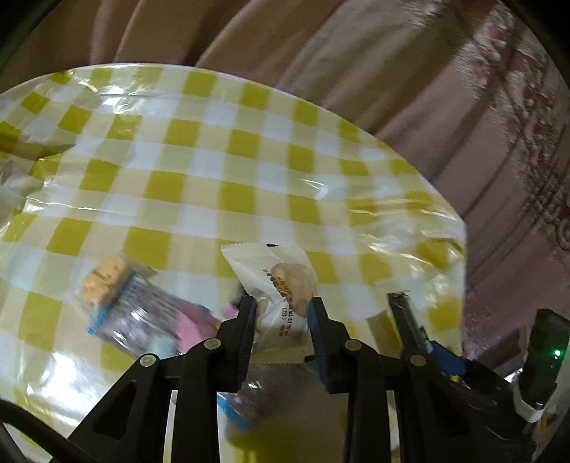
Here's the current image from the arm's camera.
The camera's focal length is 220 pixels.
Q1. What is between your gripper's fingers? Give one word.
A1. Packet

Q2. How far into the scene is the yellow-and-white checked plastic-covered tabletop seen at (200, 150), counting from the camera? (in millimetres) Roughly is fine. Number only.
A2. 320

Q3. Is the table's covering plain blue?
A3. No, it isn't.

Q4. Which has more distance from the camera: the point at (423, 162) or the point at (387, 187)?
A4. point at (423, 162)

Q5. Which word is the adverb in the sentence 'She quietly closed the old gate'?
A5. The word 'quietly'.

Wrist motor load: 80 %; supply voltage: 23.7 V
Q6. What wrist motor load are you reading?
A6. The wrist motor load reads 80 %.

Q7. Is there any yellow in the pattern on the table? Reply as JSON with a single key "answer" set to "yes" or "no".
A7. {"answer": "yes"}

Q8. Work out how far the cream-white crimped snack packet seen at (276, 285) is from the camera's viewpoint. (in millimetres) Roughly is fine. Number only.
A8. 116

